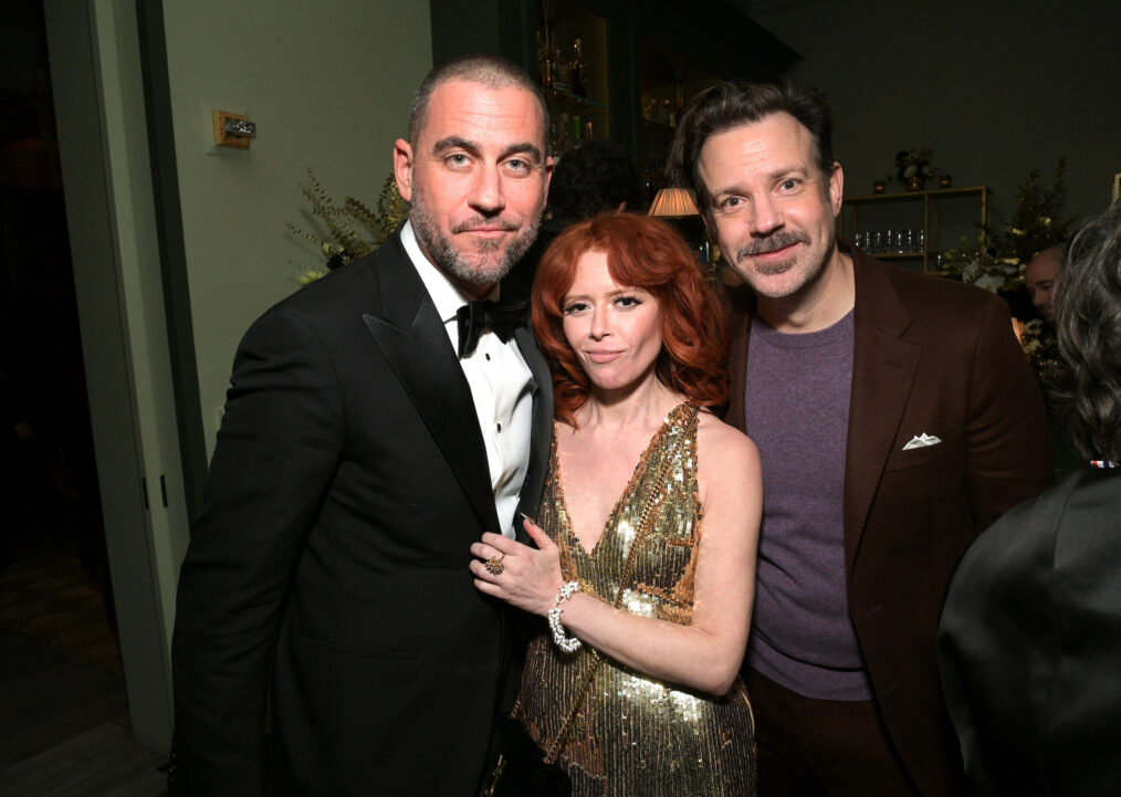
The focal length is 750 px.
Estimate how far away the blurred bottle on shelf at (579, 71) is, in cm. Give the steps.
Edges: (575, 37), (581, 97)
Physical size ≈ 30.8 cm
Size in the image = √((581 - 575)² + (97 - 37)²) = 60 px
Distance from the camera = focal length · physical size / size in the image = 750 · 30.8 / 60 = 385.0 cm
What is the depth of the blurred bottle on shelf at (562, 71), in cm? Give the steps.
Edges: (562, 50), (563, 93)
Physical size ≈ 21.0 cm
Size in the image = √((563 - 562)² + (93 - 50)²) = 43 px
Distance from the camera = focal length · physical size / size in the image = 750 · 21.0 / 43 = 366.3 cm
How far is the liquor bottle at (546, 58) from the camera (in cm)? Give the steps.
Edges: (545, 25), (548, 90)
Physical size ≈ 30.0 cm
Size in the image = √((548 - 545)² + (90 - 25)²) = 65 px
Distance from the camera = focal length · physical size / size in the image = 750 · 30.0 / 65 = 346.2 cm
